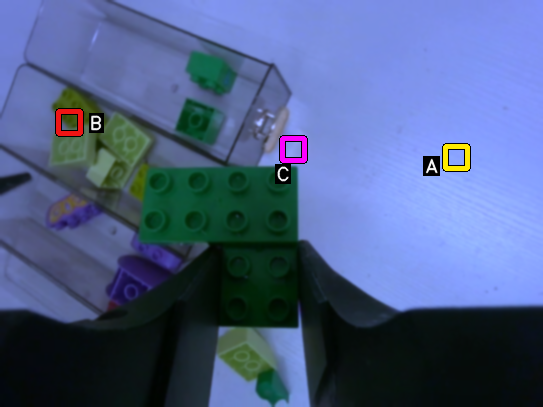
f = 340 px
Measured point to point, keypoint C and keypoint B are two hundred twenty-two millimetres apart.
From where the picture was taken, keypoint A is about two hundred sixty-three millimetres away.
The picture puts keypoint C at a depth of two hundred ninety-five millimetres.
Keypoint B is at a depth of three hundred twenty-seven millimetres.
